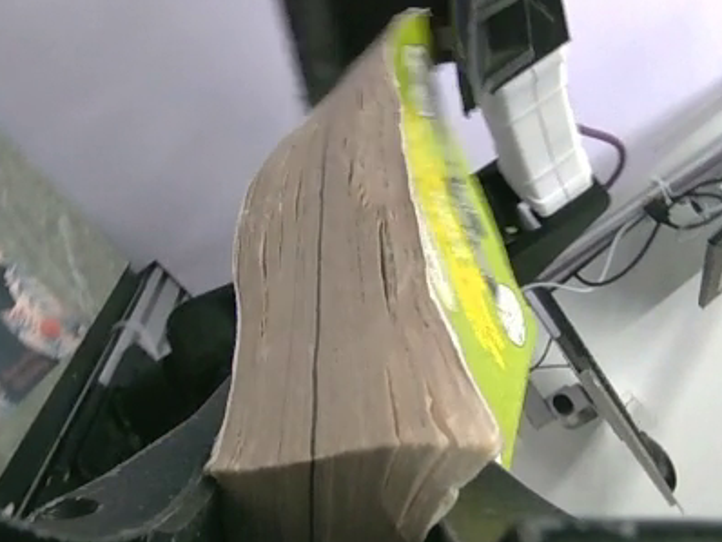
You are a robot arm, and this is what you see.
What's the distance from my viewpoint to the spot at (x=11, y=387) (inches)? 19.1 inches.
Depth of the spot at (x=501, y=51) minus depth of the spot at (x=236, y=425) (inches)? 7.8 inches.
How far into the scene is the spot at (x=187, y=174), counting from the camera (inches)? 32.8 inches.
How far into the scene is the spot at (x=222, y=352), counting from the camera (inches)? 21.7 inches.
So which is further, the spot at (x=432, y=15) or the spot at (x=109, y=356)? The spot at (x=109, y=356).
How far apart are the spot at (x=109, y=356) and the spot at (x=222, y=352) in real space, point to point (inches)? 6.7 inches.
